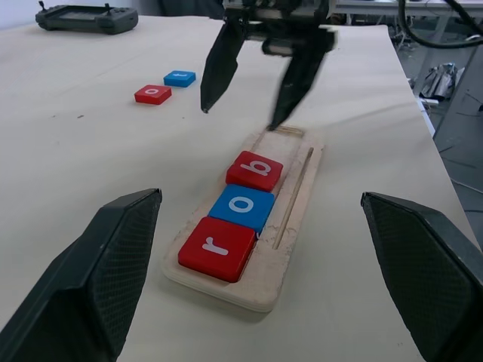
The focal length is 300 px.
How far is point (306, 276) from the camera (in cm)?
16.4
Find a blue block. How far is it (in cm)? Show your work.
Location: (245, 207)
Endpoints: (219, 197), (269, 214)
Apparent size = √((269 − 219)² + (214 − 197)²) = 53 px
Physical size ≈ 3.5 cm
Distance = focal length × physical size ÷ apparent size = 300 × 3.5 ÷ 53 = 19.8 cm
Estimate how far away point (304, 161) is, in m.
0.25
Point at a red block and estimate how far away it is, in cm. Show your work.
Location: (216, 249)
Endpoints: (189, 237), (247, 258)
Apparent size = √((247 − 189)² + (258 − 237)²) = 62 px
Physical size ≈ 3.5 cm
Distance = focal length × physical size ÷ apparent size = 300 × 3.5 ÷ 62 = 16.9 cm
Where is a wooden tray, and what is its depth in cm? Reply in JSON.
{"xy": [287, 146], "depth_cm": 26.7}
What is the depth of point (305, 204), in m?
0.21
